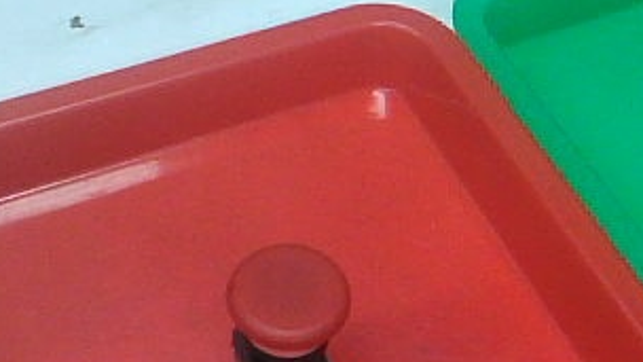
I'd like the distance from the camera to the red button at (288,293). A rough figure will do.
Around 32cm.

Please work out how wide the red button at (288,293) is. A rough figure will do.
About 4cm.

